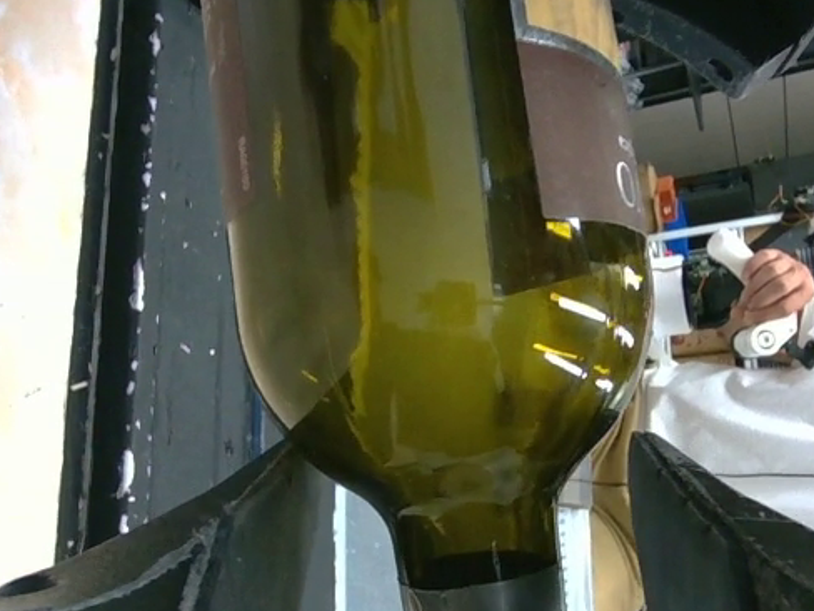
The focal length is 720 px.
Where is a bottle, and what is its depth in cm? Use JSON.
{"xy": [444, 296], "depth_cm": 9.5}
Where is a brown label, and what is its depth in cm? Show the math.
Location: (577, 104)
Opposite edges: (570, 49), (596, 221)
Apparent span = √((596 − 570)² + (221 − 49)²) = 174 px
Real span ≈ 2.5 cm
Distance from the camera = focal length × real span / apparent span = 720 × 2.5 / 174 = 10.3 cm
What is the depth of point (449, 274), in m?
0.095
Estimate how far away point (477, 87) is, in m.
0.097
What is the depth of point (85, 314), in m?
0.232
